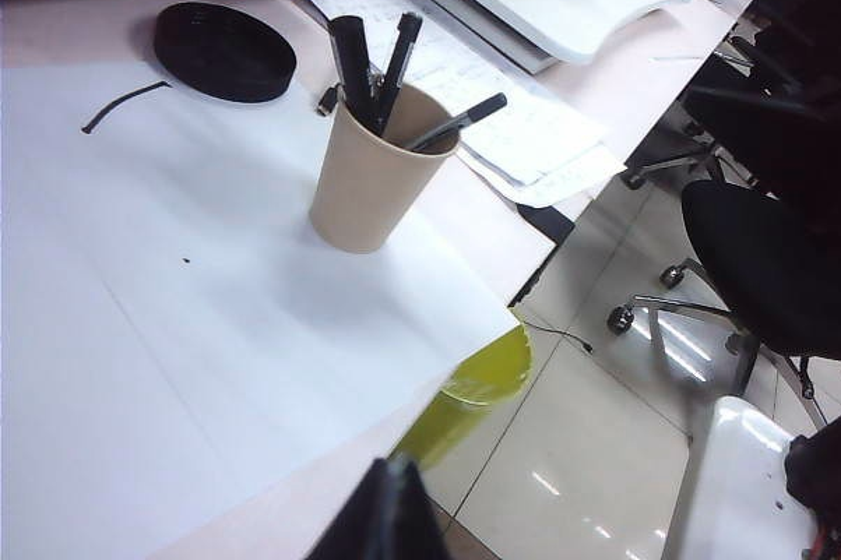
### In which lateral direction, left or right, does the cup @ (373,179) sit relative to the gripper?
left

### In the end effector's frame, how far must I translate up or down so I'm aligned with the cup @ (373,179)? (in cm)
6.8 down

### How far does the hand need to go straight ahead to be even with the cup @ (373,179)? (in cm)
25.6

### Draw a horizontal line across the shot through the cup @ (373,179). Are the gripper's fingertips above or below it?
below

